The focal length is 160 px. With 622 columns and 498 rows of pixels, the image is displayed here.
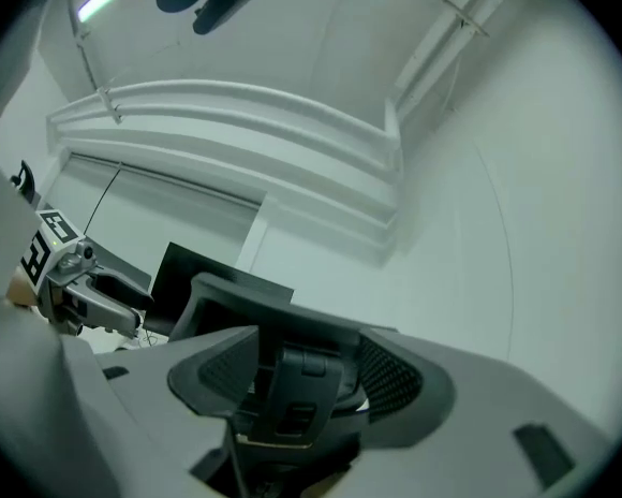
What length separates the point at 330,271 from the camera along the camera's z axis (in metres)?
1.06

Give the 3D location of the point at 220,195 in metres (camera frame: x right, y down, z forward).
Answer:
(-0.686, -0.409, 1.099)

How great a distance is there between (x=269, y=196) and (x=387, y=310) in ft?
3.66

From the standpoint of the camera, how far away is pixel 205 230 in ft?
3.41

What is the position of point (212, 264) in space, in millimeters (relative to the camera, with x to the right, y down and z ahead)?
(-384, 60, 570)

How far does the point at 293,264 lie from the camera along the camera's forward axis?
1.01m

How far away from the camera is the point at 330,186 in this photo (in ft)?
3.62

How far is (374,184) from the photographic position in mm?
1153

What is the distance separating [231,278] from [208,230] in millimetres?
655

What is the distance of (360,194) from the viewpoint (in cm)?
111.5

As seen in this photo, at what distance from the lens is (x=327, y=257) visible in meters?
1.07

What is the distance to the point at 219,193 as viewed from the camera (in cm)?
109.9

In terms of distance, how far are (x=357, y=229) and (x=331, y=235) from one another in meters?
0.21

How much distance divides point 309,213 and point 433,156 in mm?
1048

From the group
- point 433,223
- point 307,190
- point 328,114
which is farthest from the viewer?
point 307,190

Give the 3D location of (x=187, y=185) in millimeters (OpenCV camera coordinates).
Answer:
(-986, -519, 1050)

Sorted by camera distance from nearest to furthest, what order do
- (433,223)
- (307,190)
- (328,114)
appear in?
(328,114) → (433,223) → (307,190)

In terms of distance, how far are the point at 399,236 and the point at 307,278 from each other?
0.76 meters

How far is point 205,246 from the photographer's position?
3.352 ft

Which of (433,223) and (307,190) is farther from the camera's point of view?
(307,190)

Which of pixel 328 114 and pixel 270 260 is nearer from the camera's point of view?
pixel 328 114

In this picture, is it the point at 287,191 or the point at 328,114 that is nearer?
the point at 328,114

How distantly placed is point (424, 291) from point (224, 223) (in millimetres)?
1367
